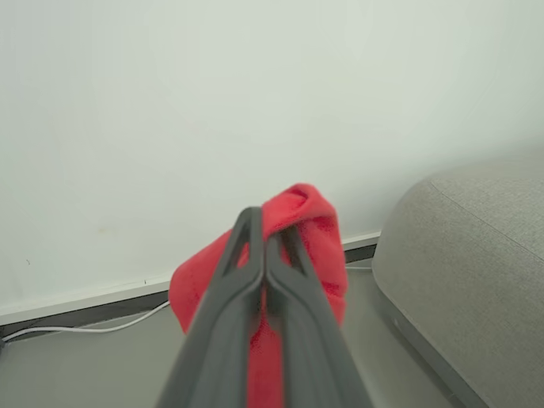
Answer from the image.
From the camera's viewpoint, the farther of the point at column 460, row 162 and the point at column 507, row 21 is the point at column 460, row 162.
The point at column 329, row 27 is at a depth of 548 mm.
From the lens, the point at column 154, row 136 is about 547 mm away.
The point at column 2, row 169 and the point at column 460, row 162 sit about 804 mm from each other.
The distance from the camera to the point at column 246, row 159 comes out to 621 mm.
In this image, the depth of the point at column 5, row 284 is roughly 592 mm.
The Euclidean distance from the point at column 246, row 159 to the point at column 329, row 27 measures 230 mm.
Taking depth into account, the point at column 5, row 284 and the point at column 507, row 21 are 926 mm apart.
